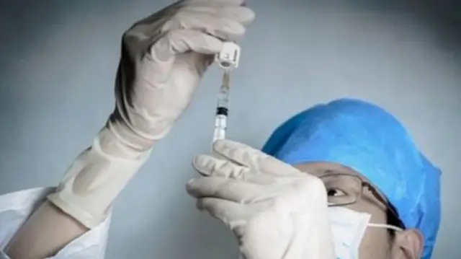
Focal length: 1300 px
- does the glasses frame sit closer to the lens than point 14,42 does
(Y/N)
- Y
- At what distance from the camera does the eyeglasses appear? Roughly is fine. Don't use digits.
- One hundred forty-three centimetres
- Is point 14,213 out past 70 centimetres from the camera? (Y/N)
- Y
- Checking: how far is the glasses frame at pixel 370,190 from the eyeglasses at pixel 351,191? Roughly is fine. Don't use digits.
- Three centimetres
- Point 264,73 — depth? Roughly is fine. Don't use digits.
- One hundred seventy-three centimetres
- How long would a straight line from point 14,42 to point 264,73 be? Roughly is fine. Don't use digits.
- Thirty-five centimetres
